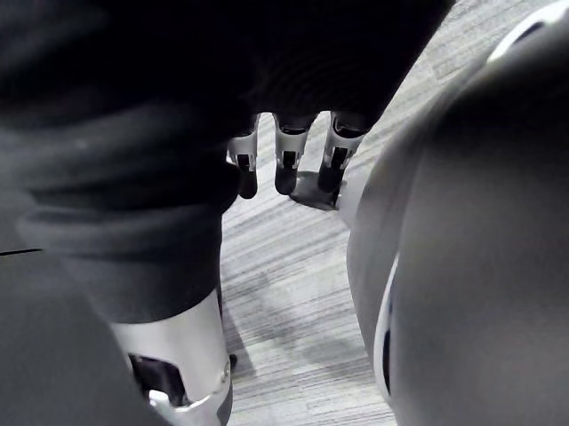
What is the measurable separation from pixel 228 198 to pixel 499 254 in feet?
0.228

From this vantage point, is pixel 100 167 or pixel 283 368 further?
pixel 283 368

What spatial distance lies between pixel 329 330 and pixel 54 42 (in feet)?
1.946

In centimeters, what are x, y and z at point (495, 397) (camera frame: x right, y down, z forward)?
(5.1, 4.0, 6.1)

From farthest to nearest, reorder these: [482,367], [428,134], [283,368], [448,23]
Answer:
[283,368] > [448,23] > [428,134] > [482,367]

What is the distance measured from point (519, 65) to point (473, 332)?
75 millimetres

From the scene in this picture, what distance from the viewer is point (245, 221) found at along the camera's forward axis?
0.592 m

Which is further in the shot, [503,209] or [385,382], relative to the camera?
[385,382]

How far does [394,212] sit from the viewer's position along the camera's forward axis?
0.125 metres

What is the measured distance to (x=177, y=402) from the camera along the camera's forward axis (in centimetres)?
7.2

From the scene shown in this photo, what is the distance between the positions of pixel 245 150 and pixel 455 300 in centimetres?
10.9

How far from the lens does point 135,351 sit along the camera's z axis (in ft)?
0.211

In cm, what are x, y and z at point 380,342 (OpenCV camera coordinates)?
(4.7, 5.5, 12.3)

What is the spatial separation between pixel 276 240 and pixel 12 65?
1.787ft

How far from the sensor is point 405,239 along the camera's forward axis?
0.103m

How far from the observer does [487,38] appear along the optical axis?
0.427m

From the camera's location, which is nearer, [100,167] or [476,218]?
[100,167]

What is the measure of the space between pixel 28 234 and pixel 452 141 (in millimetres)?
117

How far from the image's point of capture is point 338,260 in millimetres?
536

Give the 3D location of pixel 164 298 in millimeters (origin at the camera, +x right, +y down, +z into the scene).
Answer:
(-26, 17, 61)

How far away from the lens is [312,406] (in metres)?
0.585

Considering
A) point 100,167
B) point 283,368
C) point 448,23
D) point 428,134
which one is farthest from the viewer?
point 283,368

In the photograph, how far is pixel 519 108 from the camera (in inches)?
2.76
